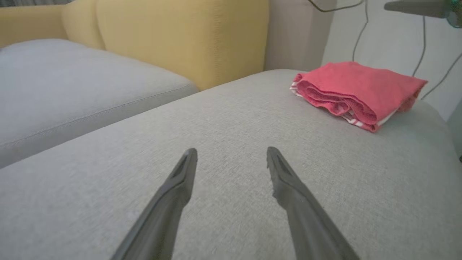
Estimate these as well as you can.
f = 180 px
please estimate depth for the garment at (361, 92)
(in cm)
From the lens, the garment at (361, 92) is about 27.4 centimetres away.
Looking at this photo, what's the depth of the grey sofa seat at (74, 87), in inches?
Measured from the camera, the grey sofa seat at (74, 87) is 19.3 inches away.
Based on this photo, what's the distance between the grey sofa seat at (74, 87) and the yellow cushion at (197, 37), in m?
The real-world distance between the grey sofa seat at (74, 87) and the yellow cushion at (197, 37) is approximately 0.396 metres.
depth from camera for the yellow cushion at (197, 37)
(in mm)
The camera sees the yellow cushion at (197, 37) at a depth of 574 millimetres.
